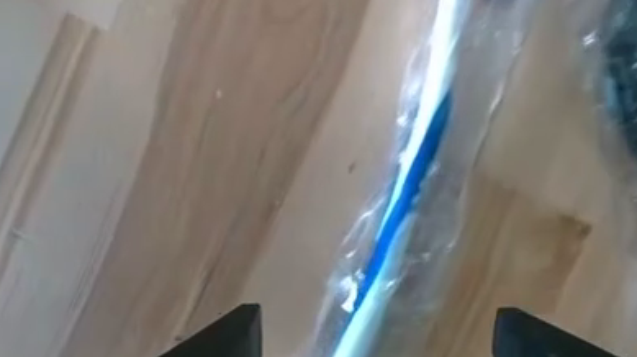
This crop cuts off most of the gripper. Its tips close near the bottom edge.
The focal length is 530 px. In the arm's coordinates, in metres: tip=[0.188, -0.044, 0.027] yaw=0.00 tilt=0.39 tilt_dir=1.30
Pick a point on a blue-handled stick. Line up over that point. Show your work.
Blue-handled stick: at (387, 259)
Where the gripper would land: (354, 322)
Offset right in the picture ≈ 0.009 m
Offset up in the picture ≈ 0.016 m
Picture right, in the arm's axes = (cos(yaw), sin(yaw)) = (cos(0.00), sin(0.00)) = (1.000, 0.000)
Picture up, in the arm's axes = (-sin(yaw), cos(yaw)) = (0.000, 1.000)
Move = offset right * picture right + offset up * picture up = 0.009 * (1.000, 0.000) + 0.016 * (0.000, 1.000) = (0.009, 0.016) m
New position = tip + move = (0.188, -0.044) + (0.009, 0.016) = (0.197, -0.028) m
Distance to move = sqrt(0.009^2 + 0.016^2) = 0.018 m
Already lined up (within 0.02 m)? 0.018 < 0.02, so yes
